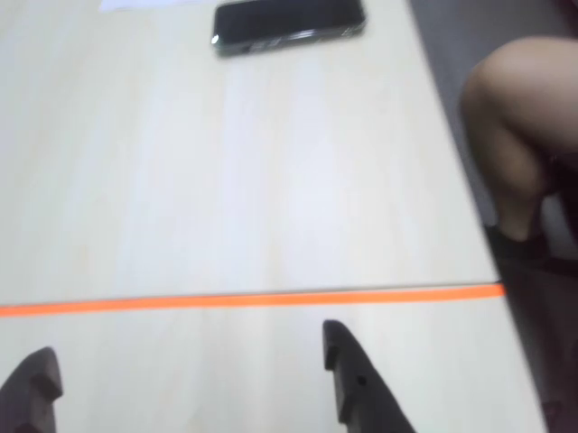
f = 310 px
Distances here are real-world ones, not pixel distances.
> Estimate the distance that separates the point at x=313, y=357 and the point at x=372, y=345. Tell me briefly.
It comes to 3.9 centimetres.
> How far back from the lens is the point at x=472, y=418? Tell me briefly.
I'd estimate 17.4 centimetres.
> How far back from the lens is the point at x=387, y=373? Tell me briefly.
19.6 centimetres or so.
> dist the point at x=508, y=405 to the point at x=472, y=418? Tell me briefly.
Approximately 2.3 centimetres.
